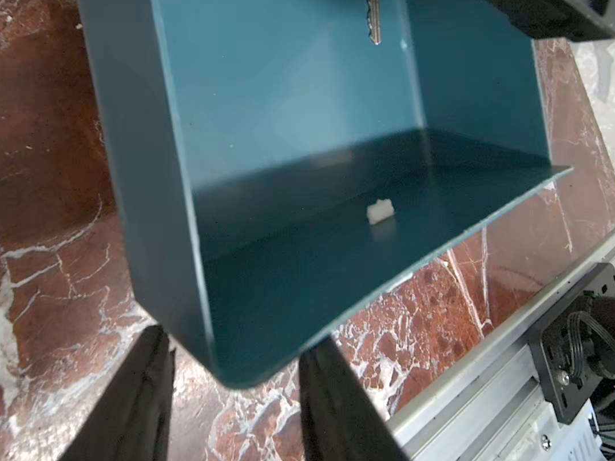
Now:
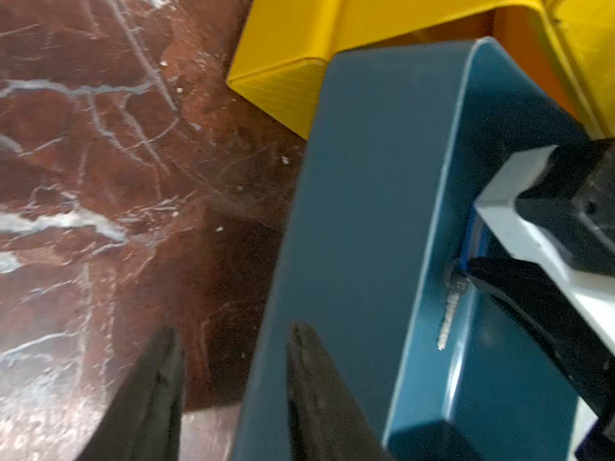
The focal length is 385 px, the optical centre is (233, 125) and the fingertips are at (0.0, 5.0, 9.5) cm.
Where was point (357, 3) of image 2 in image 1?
out of view
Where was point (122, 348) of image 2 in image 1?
out of view
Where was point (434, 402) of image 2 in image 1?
[400, 113]
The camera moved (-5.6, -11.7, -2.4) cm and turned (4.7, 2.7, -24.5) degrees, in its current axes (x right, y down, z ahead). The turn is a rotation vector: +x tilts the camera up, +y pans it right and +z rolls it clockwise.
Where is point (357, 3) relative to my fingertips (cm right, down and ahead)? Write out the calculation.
In image 1: out of view, so can't triangulate
Depth by eye: about 16.5 cm
Right of the camera: about 5.3 cm
Down from the camera: about -4.9 cm
Offset = (right, down, depth) - fingertips = (5.3, -4.9, 16.5) - (0.0, 5.0, 9.5) = (5.3, -9.9, 7.0) cm
Between the fingers? no
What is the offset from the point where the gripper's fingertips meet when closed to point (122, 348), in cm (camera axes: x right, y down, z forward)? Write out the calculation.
In image 1: out of view, so can't triangulate
Depth by eye: about 18.1 cm
Right of the camera: about -5.2 cm
Down from the camera: about 9.8 cm
Offset = (right, down, depth) - fingertips = (-5.2, 9.8, 18.1) - (0.0, 5.0, 9.5) = (-5.2, 4.8, 8.6) cm
Between the fingers? no
